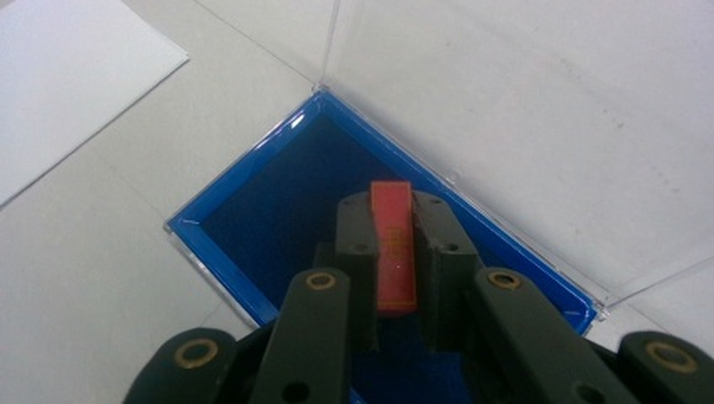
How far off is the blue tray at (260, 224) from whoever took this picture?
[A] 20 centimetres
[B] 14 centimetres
B
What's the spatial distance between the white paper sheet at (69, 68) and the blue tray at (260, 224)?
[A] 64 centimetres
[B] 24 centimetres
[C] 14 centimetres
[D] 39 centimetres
C
